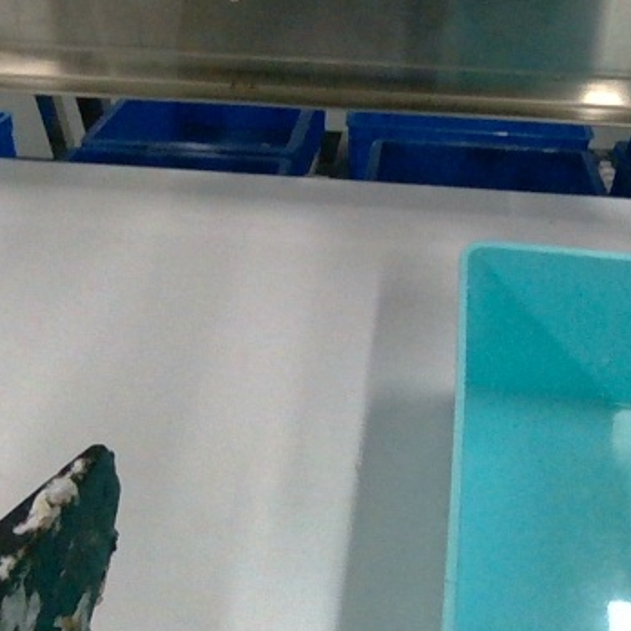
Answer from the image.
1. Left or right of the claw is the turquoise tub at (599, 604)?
Right, as far as I can tell.
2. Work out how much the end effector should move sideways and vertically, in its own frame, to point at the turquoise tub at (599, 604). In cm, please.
You'd move 9.9 cm right and 20.9 cm down.
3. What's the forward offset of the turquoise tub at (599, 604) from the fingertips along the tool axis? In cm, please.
The turquoise tub at (599, 604) is 13.3 cm ahead.
